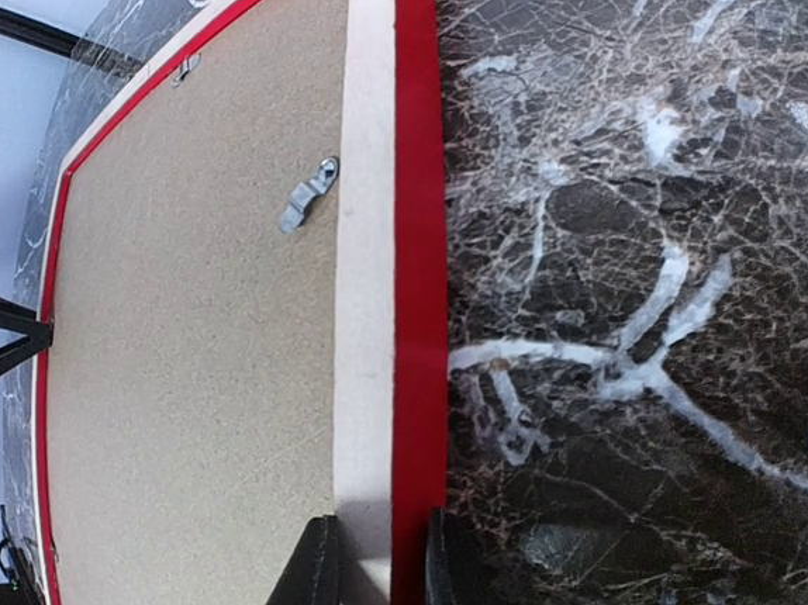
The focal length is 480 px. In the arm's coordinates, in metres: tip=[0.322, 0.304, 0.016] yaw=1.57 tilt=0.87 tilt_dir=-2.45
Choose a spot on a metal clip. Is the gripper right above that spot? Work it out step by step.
Metal clip: pixel (320, 182)
Spot straight below the gripper: (383, 536)
Error right in the image ≈ -0.024 m
Error up in the image ≈ 0.086 m
Image right, in the arm's axes = (cos(yaw), sin(yaw)) = (cos(1.57), sin(1.57)) = (0.001, 1.000)
Image up, in the arm's axes = (-sin(yaw), cos(yaw)) = (-1.000, 0.001)
Move = error right × image right + error up × image up = -0.024 × (0.001, 1.000) + 0.086 × (-1.000, 0.001) = (-0.086, -0.024) m
Target = tip + move = (0.322, 0.304) + (-0.086, -0.024) = (0.236, 0.280) m
Distance to move = √((-0.086)² + (-0.024)²) = 0.089 m
Lined up (within 0.02 m)? 0.089 ≥ 0.02, so no
